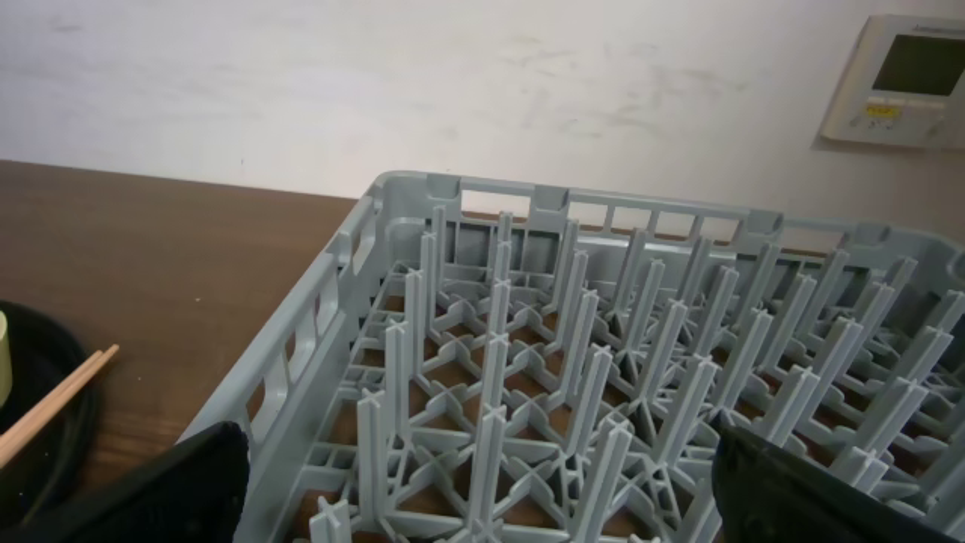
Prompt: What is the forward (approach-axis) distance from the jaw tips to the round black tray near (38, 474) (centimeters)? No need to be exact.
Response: Approx. 11 cm

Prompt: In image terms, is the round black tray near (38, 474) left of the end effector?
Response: Yes

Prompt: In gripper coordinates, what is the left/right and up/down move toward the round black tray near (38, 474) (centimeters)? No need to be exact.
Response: 23 cm to the left, 13 cm down

